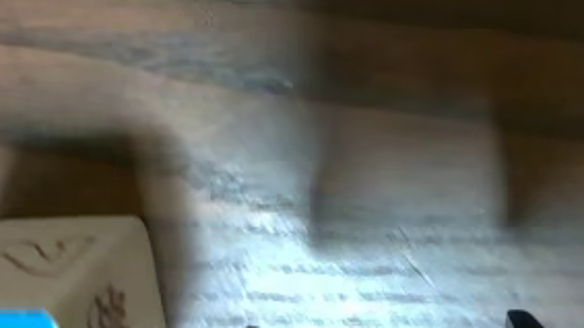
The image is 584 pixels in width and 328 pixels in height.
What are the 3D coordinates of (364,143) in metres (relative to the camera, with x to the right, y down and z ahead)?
(0.012, -0.003, 0.107)

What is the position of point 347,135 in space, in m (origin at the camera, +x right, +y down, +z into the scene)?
(0.009, -0.005, 0.107)

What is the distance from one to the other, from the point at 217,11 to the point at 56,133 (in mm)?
35

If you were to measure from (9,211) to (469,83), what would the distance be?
3.25 inches

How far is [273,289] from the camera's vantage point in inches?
4.68

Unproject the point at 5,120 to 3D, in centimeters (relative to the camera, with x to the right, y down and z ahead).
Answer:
(-4.8, -0.7, 11.8)

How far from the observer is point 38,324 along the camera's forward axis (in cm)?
9.4

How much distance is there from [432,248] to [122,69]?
5.8cm

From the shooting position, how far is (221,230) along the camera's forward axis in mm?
117

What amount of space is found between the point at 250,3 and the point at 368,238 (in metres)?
0.04

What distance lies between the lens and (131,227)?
0.12m

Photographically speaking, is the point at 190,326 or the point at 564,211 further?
the point at 190,326

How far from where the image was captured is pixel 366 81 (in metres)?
0.10

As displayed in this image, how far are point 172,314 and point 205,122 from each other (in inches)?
1.46

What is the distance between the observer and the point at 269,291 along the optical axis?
119mm

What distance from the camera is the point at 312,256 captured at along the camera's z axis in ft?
0.38

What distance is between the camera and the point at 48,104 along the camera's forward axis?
11.5cm

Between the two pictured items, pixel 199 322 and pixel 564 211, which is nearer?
pixel 564 211

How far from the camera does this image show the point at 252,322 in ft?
0.40
